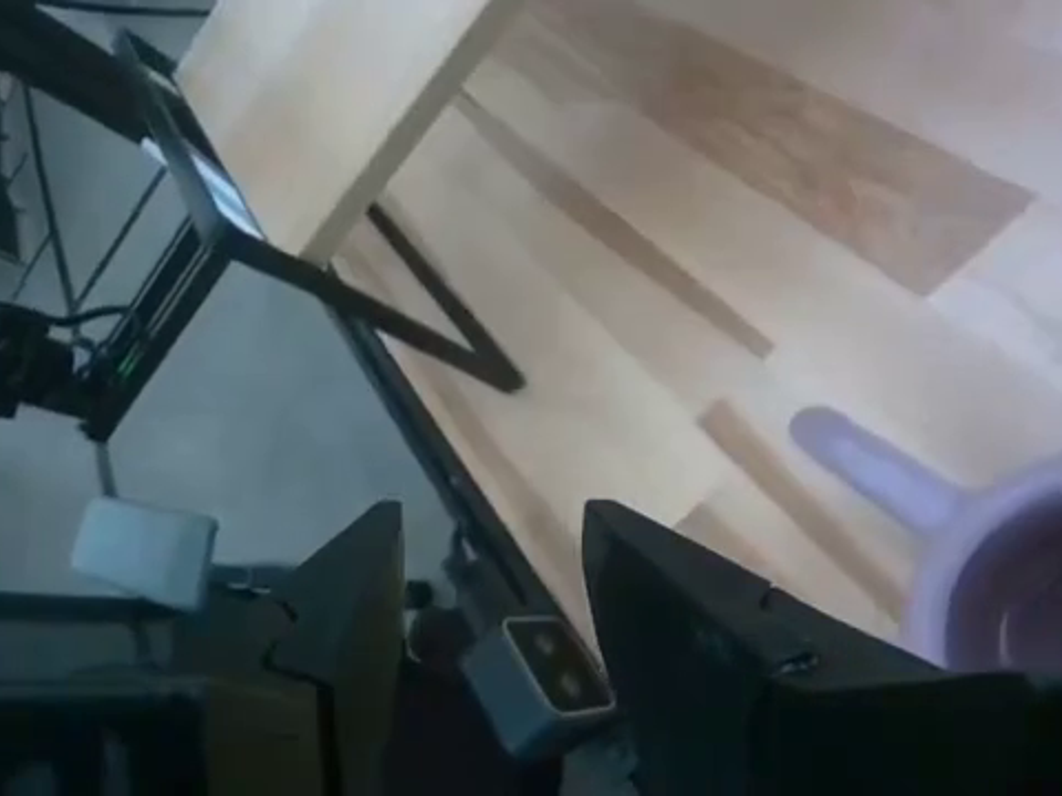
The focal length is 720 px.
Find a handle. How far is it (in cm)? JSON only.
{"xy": [872, 465], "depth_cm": 16.9}
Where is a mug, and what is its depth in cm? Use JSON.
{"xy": [1034, 516], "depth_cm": 14.4}
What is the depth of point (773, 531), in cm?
26.8
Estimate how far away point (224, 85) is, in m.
0.338
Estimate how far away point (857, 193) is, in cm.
27.9
